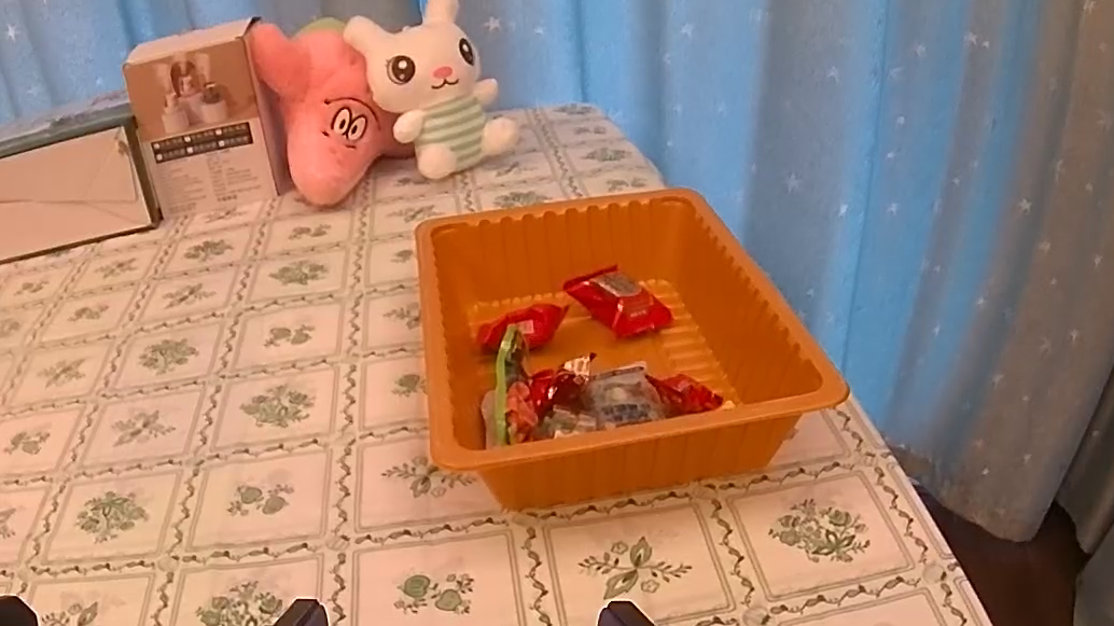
> Estimate the orange tray seen at (767, 317)'s real width, not how big it looks in the image.
0.220 meters.
> How far away from the viewer does the orange tray seen at (767, 317) sit?
0.458 meters.
> How long would a straight line from the orange tray seen at (767, 317) to the snacks seen at (581, 375) be?
0.120 meters.
